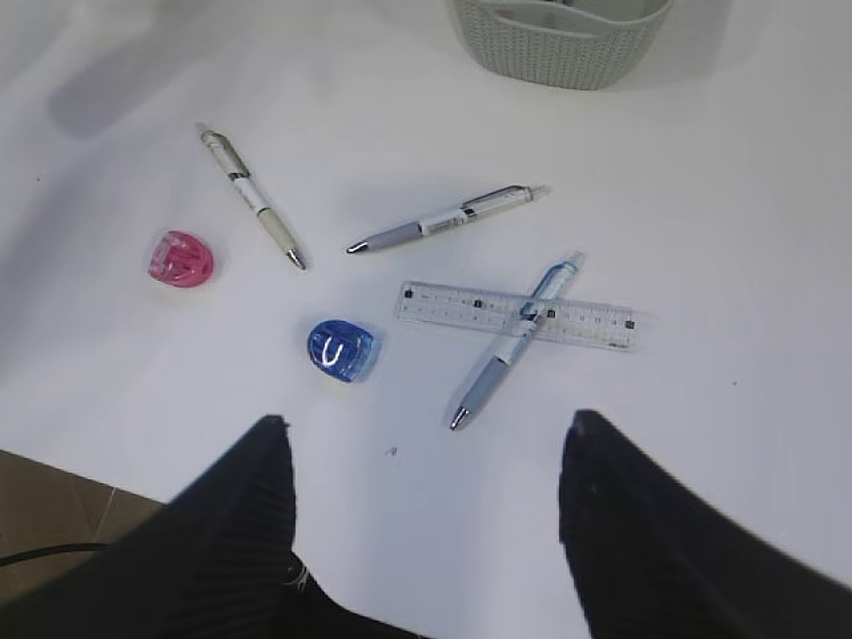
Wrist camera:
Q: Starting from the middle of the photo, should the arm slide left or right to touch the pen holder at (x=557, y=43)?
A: Right.
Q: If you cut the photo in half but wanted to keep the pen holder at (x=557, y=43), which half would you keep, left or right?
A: Right.
